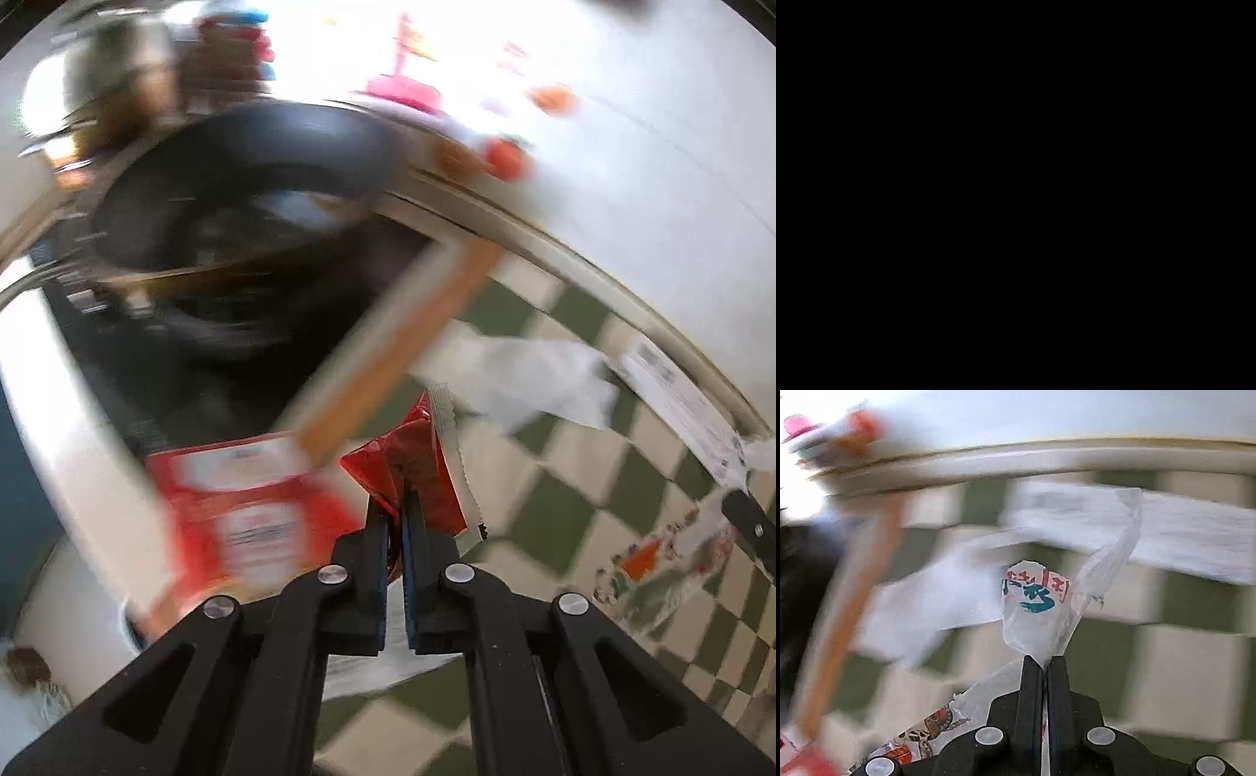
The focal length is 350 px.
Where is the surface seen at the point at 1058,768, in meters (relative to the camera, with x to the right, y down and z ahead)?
(0.009, 0.044, 0.075)

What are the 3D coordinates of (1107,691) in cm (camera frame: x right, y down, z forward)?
(6.9, 8.6, 25.9)

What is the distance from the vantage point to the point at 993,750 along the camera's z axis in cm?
7.7

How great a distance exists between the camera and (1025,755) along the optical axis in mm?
78

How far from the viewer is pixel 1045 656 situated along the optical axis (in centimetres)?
12.0

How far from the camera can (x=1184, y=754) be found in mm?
212

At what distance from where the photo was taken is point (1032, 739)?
0.083m

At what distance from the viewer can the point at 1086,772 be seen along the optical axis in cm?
7.3

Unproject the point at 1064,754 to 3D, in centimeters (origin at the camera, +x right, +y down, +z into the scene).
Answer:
(1.1, 4.2, 7.7)

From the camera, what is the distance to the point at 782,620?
1.403 feet

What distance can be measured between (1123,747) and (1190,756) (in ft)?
0.619

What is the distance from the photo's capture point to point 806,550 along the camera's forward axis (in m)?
0.491

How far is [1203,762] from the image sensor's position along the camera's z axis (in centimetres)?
6.5
